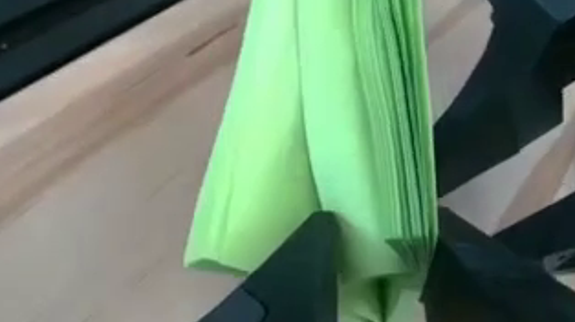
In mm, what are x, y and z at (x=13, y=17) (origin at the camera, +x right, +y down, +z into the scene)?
(-64, -34, 140)

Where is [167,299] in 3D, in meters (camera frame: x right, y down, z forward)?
(-0.028, 0.032, 0.142)

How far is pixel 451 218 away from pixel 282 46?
0.167ft

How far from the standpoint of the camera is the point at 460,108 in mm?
178

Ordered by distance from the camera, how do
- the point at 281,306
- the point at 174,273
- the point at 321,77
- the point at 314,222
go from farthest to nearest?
the point at 174,273 → the point at 321,77 → the point at 314,222 → the point at 281,306

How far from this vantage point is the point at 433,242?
0.098 meters

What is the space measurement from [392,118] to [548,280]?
0.044 meters

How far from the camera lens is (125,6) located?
15.8cm

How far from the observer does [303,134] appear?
4.72 inches

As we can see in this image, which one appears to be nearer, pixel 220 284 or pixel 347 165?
pixel 347 165

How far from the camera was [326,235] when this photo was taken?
94 mm

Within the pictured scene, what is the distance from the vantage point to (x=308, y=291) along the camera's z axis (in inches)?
2.93

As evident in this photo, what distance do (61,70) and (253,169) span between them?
0.058m

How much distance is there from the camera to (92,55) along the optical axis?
0.149 m

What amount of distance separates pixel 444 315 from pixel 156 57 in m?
0.103

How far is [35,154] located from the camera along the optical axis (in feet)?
0.439

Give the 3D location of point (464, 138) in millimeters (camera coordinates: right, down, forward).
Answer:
(53, -7, 176)

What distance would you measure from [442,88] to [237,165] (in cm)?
13.4

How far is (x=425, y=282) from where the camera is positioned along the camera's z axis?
0.103 m

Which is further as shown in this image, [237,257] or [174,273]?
[174,273]

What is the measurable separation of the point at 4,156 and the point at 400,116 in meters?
0.085

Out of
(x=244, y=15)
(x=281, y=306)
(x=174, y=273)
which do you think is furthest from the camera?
(x=244, y=15)

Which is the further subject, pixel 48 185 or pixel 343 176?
pixel 48 185
